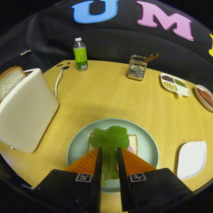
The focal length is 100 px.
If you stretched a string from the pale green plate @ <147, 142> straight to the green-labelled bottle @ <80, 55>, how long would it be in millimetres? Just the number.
466
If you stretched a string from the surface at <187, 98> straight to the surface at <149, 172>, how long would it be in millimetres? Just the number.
435
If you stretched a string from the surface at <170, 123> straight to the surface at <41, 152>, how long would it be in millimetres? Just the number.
383
